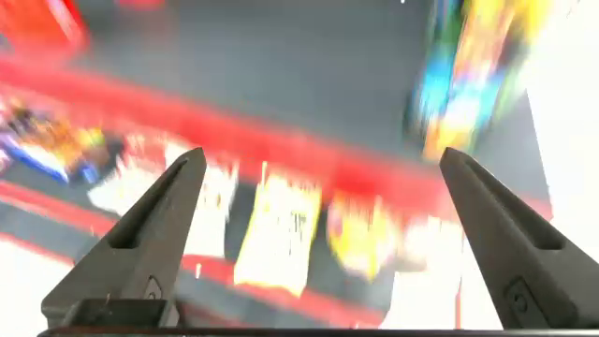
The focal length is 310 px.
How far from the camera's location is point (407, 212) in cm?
24.9

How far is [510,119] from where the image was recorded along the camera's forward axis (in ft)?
0.89

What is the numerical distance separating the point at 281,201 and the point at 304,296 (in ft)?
0.63

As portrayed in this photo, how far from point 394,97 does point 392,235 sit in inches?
12.01

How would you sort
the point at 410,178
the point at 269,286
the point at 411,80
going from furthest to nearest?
the point at 269,286 → the point at 411,80 → the point at 410,178

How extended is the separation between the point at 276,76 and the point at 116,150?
22.72 inches

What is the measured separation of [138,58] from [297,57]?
0.15 m

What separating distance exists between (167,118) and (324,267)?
18.11 inches

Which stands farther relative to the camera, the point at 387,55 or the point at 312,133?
the point at 387,55

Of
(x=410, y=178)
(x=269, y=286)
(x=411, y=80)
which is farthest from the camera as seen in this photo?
(x=269, y=286)

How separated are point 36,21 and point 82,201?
477 mm

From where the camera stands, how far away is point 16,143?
26.75 inches

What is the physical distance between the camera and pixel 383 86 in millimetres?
288

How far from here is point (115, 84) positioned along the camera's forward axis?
0.873 feet

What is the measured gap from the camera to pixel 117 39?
30.0 cm

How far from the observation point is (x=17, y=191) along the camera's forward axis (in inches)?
25.76

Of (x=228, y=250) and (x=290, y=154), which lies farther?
(x=228, y=250)

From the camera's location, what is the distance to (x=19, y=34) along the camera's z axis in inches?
10.92

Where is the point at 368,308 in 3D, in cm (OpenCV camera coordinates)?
(13.5, 27.0, 59.1)

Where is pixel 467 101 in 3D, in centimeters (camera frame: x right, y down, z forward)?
(12.2, -4.8, 22.0)

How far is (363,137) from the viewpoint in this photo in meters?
0.25

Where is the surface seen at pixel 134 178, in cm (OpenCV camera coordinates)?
(-35.6, 2.1, 66.6)

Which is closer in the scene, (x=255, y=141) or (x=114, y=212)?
(x=255, y=141)
